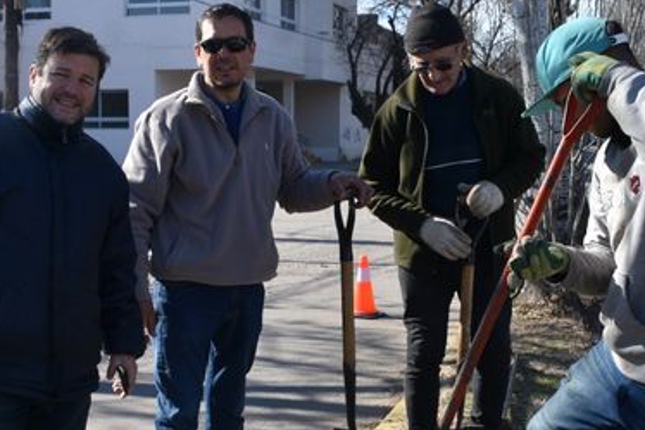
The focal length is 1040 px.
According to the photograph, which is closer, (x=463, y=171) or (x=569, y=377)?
(x=569, y=377)

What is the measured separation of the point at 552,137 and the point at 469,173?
13.2ft

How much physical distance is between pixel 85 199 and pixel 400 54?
35.5 metres

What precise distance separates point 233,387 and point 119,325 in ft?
2.39

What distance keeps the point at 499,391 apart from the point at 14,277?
222 centimetres

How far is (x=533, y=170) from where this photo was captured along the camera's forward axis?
4.22 metres

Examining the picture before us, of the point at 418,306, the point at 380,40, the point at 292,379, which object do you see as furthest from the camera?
the point at 380,40

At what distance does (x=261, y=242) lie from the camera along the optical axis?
3810 millimetres

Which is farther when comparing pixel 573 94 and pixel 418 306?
pixel 418 306

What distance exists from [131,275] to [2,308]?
0.46 meters

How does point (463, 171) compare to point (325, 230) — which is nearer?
point (463, 171)

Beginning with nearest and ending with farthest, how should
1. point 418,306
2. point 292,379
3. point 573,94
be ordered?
point 573,94 < point 418,306 < point 292,379

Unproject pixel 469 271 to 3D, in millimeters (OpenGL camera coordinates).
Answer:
(569, -220, -4012)

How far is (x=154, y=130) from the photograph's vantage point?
3.72 metres

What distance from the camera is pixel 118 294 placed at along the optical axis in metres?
3.30

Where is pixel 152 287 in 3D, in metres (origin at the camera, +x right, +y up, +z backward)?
(-0.64, -0.27, -3.94)

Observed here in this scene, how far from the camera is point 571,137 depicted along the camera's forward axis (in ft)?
9.47

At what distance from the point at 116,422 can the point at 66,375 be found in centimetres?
311

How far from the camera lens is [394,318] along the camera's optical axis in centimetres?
945

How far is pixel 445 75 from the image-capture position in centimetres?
403

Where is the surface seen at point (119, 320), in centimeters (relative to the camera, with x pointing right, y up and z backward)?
(-64, -33, -330)

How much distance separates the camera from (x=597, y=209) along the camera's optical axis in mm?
2968

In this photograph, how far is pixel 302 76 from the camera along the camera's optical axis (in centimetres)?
4220
